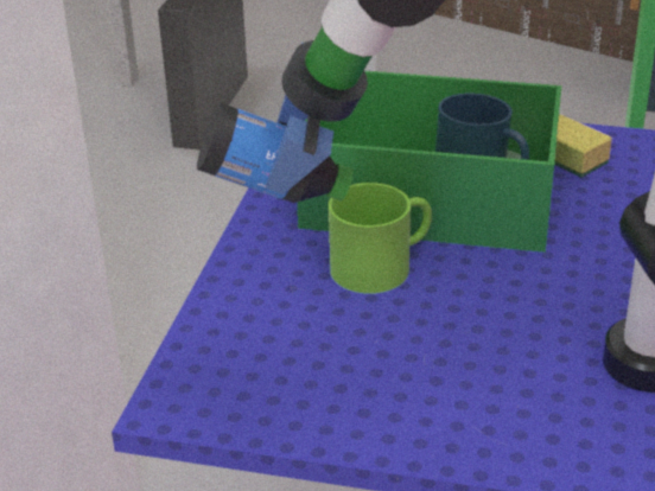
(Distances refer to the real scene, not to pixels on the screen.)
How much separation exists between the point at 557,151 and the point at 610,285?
26.8 centimetres

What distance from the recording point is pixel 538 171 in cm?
134.3

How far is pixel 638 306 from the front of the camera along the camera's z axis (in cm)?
116.4

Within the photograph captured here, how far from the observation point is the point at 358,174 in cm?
139.6

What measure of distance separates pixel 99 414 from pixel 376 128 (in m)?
0.818

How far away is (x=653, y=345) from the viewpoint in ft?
3.868

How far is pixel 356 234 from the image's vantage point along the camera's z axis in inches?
51.25

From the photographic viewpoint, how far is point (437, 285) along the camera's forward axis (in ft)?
4.441

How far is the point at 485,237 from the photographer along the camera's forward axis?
1.408m

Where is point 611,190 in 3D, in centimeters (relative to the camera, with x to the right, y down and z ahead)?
(36.3, -7.1, 151.3)

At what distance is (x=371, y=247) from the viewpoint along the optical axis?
1.308 m

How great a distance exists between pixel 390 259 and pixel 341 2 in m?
0.498

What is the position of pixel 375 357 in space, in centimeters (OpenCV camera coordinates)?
(5.0, 11.8, 125.1)

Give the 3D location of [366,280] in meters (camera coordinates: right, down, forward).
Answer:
(0.043, 0.039, 1.334)

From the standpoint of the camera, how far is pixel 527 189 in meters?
1.359

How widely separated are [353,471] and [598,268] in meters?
0.425
